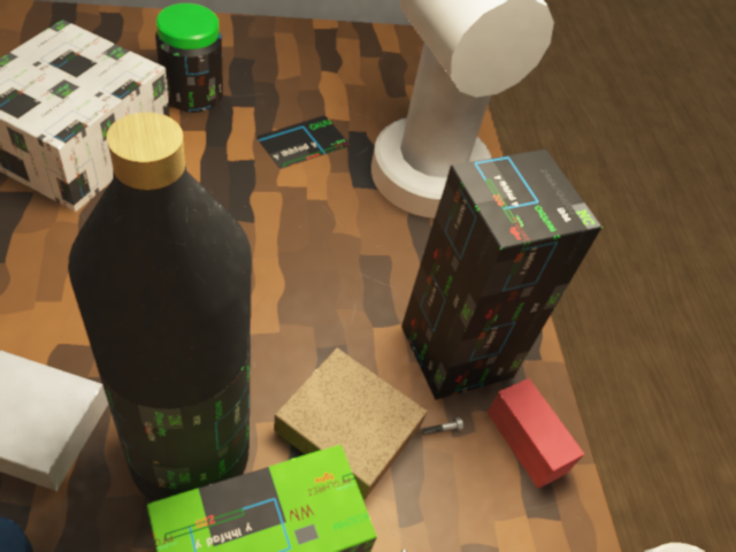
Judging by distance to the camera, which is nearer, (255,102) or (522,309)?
(522,309)

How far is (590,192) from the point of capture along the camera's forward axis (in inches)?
78.33

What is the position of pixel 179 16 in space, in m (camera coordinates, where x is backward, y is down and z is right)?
(-0.713, -0.257, -0.186)

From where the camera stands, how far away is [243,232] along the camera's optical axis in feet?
1.21

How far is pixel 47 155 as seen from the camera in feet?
2.03

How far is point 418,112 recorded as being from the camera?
66.6cm

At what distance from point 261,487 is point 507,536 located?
0.20 meters

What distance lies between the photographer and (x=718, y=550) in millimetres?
1403

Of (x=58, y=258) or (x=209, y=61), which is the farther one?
(x=209, y=61)

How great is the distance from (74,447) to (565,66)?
2181mm

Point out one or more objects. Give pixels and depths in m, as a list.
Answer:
- card (303, 142): 0.763 m
- block (534, 432): 0.548 m
- bottle (167, 313): 0.329 m
- box (351, 418): 0.544 m

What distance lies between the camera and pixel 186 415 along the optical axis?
1.317 feet

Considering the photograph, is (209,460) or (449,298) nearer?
(209,460)

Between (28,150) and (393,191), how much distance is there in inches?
13.14

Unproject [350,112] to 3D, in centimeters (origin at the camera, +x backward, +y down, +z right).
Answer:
(-80.5, -18.3, -2.0)

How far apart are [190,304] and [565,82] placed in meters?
2.18

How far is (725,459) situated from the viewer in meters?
1.53

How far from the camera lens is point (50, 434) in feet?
1.64
